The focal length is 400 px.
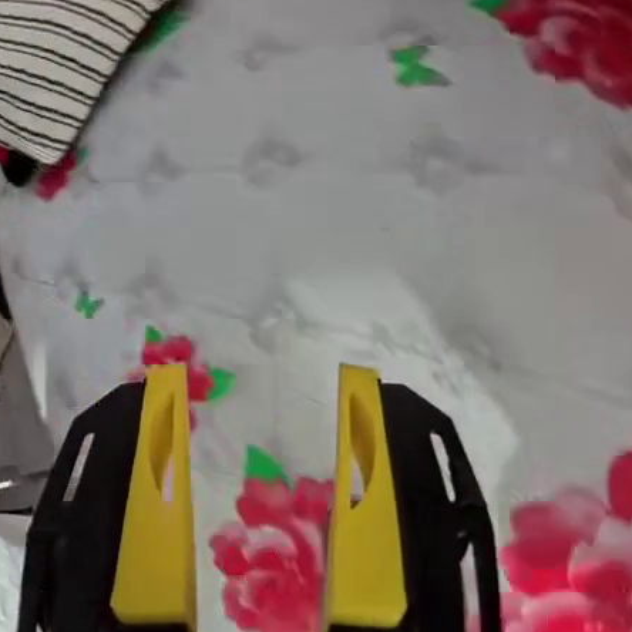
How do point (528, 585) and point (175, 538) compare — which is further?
point (528, 585)

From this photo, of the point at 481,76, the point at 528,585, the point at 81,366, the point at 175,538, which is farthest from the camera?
the point at 81,366

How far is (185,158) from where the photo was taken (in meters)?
0.305

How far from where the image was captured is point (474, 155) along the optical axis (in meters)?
0.204

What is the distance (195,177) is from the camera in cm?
29.6

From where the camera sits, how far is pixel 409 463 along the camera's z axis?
0.084 m

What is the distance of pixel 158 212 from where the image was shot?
0.999 ft

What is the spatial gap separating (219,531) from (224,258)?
179mm

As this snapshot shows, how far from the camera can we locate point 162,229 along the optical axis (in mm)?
299

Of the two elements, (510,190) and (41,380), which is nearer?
(510,190)

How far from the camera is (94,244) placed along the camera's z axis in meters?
0.329

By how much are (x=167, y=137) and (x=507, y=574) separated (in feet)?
1.280

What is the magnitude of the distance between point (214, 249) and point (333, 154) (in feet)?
0.337

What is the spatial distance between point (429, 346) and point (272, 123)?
0.195 meters

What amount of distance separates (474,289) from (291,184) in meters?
0.135

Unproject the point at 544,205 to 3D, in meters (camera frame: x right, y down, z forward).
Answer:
(0.116, -0.058, 0.188)

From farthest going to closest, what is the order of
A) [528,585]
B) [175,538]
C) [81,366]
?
1. [81,366]
2. [528,585]
3. [175,538]

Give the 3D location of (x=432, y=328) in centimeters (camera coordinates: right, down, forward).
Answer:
(5.7, 0.5, 19.5)

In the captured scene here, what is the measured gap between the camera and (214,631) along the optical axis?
20.8 cm

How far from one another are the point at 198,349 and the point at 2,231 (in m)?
0.385

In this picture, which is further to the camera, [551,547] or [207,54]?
[207,54]

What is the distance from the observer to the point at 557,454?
0.523 feet

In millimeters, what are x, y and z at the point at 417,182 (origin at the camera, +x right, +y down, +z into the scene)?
(56, -72, 214)
